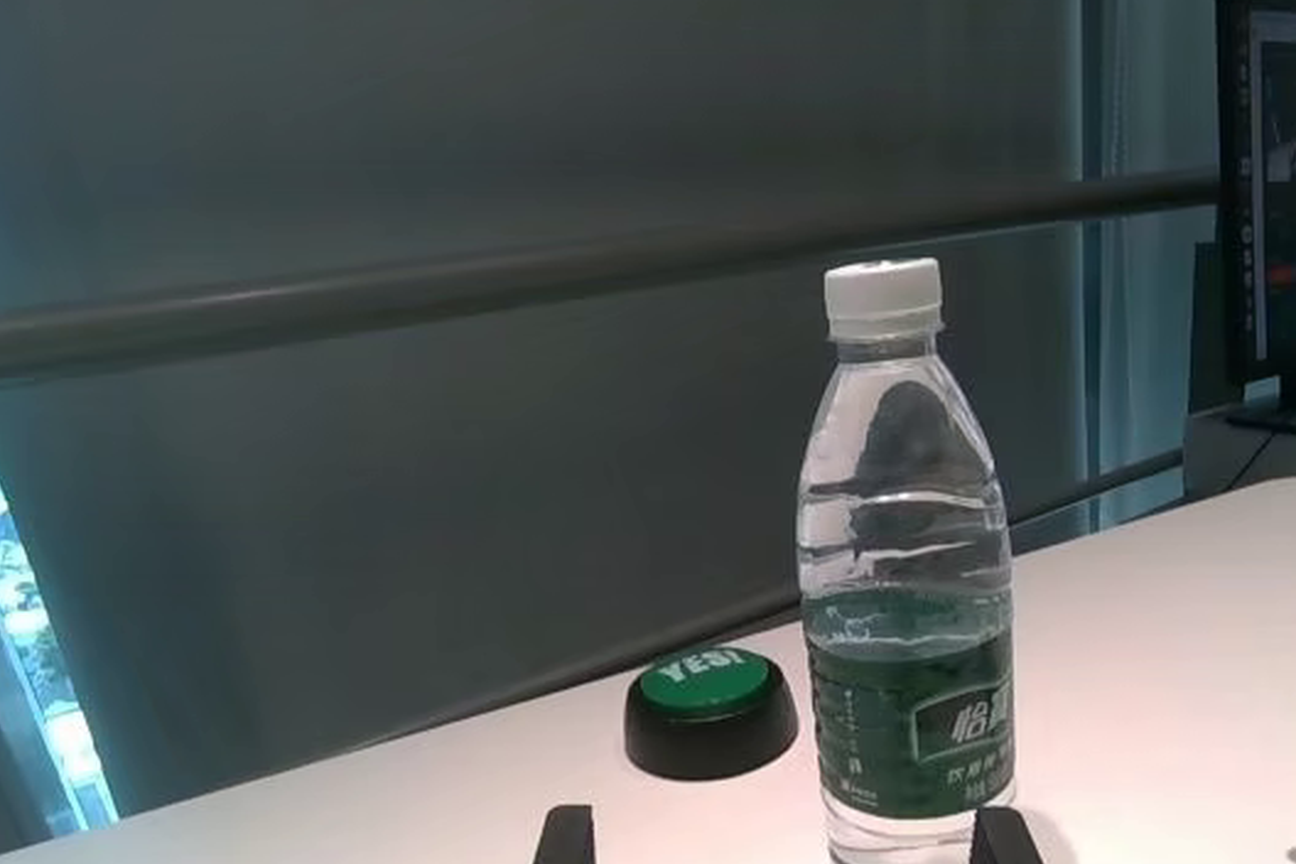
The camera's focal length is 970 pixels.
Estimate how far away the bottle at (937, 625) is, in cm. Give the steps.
Physical span ≈ 6.1 cm
Edges: (804, 627), (1010, 624)
Span in pixels = √((1010 - 804)² + (627 - 624)²) = 206 px
Depth = focal length · physical span / span in pixels = 970 · 6.1 / 206 = 28.7 cm
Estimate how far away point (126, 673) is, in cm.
86.7
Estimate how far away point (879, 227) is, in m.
0.978
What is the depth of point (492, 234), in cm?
94.9
